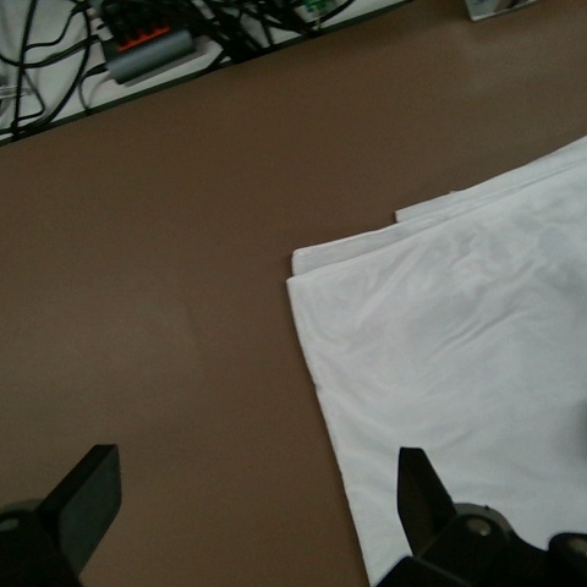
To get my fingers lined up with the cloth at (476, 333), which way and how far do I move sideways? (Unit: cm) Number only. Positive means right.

+20.3

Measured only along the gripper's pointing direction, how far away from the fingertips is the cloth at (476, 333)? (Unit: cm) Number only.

32.3

